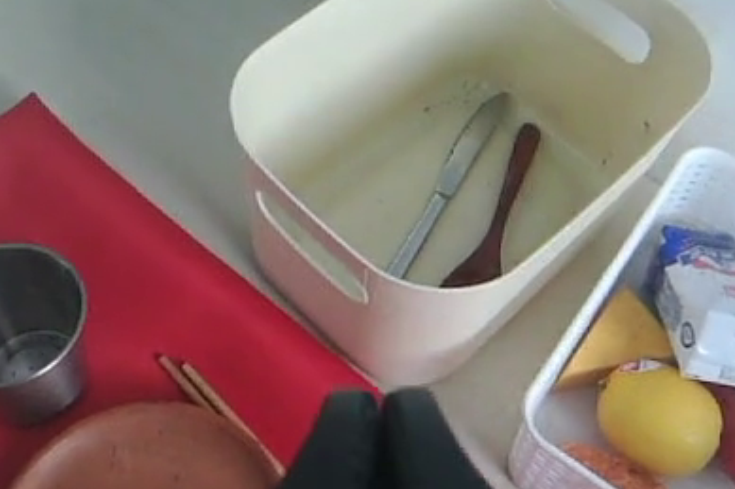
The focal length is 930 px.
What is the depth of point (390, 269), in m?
0.576
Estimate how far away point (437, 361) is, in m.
0.496
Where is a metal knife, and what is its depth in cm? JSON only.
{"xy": [480, 123], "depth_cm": 64.8}
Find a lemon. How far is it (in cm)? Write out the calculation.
Pixel: (662, 416)
Endpoints: (634, 461), (683, 378)
Apparent span = √((683 - 634)² + (461 - 378)²) = 96 px
True span ≈ 5.1 cm
Distance = focal length × true span / apparent span = 930 × 5.1 / 96 = 49.4 cm
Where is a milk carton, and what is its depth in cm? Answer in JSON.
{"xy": [724, 325], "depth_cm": 48.5}
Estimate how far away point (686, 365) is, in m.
0.497
